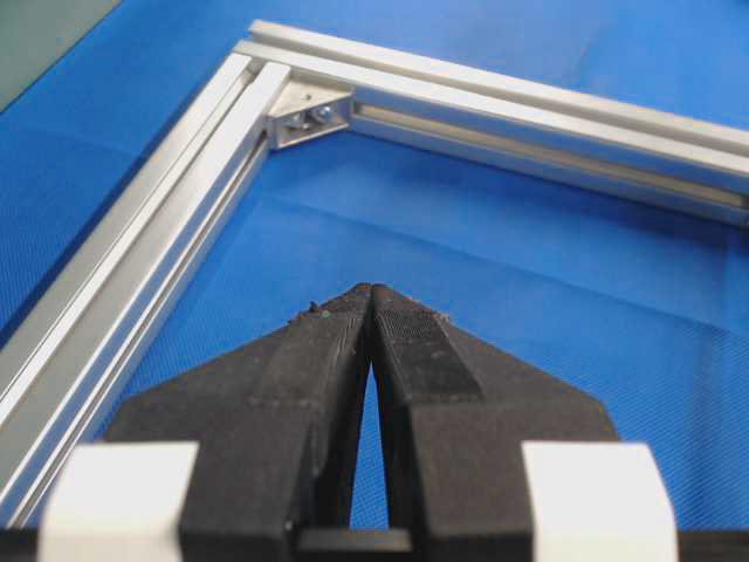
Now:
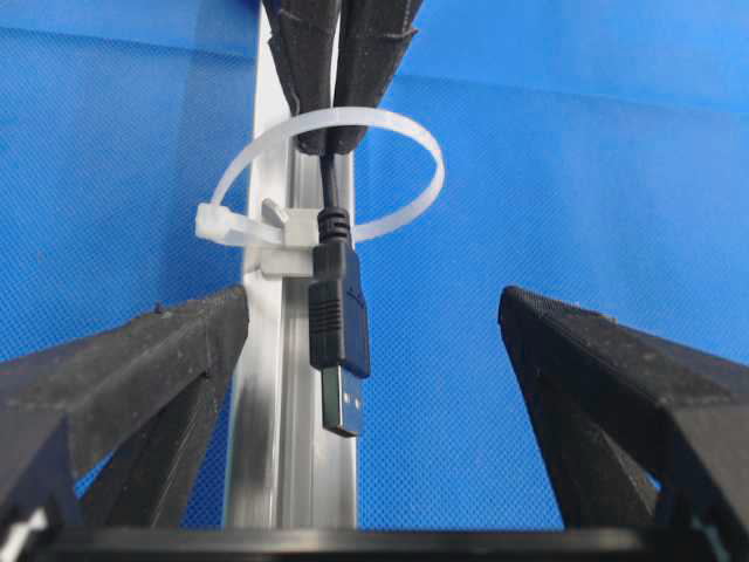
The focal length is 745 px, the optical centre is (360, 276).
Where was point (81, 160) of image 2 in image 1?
[667, 432]
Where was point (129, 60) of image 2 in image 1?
[696, 338]
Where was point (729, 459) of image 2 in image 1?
on the gripper
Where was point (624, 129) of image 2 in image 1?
out of view
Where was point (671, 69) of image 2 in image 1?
out of view
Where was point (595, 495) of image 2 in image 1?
on the gripper
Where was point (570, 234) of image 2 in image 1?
out of view
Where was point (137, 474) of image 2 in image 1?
on the gripper
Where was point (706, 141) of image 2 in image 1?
out of view
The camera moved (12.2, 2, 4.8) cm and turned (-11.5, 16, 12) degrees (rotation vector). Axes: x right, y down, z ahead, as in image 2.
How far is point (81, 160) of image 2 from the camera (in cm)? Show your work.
In image 1: (667, 432)
Lens distortion: small
With the camera's turn undone = (667, 432) rotated by (11.5, -16, -12) degrees = (450, 234)
Parallax in x = 450 − 81 = 369 px
Pixels from centre = 450 − 360 = 90 px
Depth = (focal length × move right − pixels from centre × move ahead) ÷ parallax = (745 × 12.2 − 90 × 4.8) ÷ 369 = (9089 − 432) ÷ 369 = 8657 ÷ 369 = 23.5 cm
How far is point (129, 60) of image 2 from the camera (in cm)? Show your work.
In image 1: (696, 338)
Lens distortion: small
With the camera's turn undone = (696, 338) rotated by (11.5, -16, -12) degrees = (461, 143)
Parallax in x = 461 − 129 = 332 px
Pixels from centre = 461 − 360 = 101 px
Depth = (focal length × move right − pixels from centre × move ahead) ÷ parallax = (745 × 12.2 − 101 × 4.8) ÷ 332 = (9089 − 484.8) ÷ 332 = 8604.2 ÷ 332 = 25.9 cm
